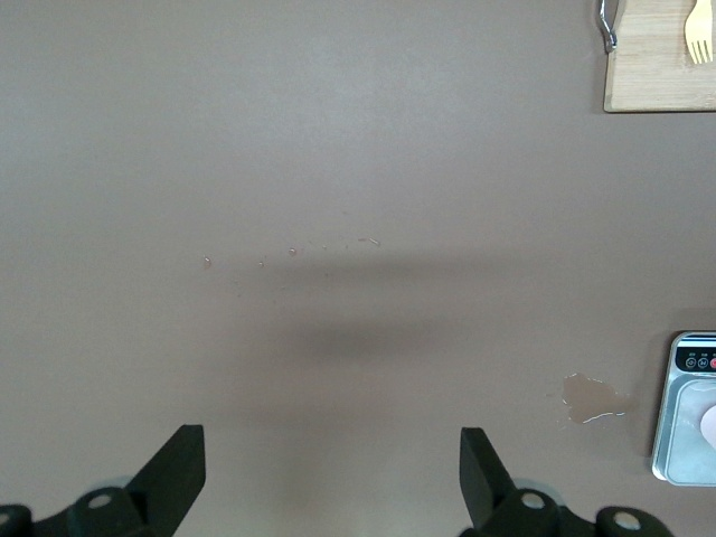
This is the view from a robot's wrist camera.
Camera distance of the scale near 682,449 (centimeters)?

53.5cm

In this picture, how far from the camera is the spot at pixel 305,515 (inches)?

23.7in

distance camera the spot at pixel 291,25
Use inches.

17.9in

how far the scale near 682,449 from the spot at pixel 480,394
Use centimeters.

25.6cm

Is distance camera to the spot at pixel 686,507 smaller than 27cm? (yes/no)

no

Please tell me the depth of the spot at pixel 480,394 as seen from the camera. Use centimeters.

55.4cm

